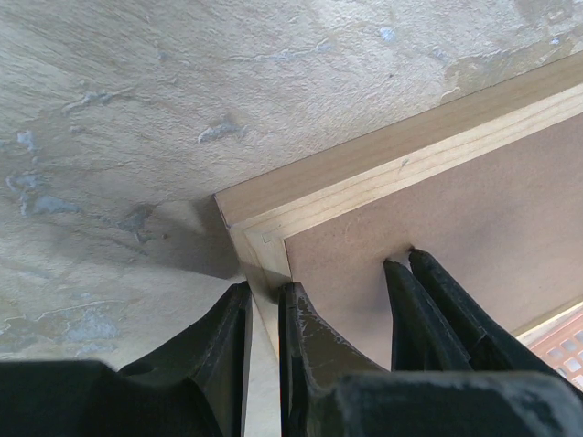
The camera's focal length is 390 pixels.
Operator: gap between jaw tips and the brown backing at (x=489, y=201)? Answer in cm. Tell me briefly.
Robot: Roughly 11.0 centimetres.
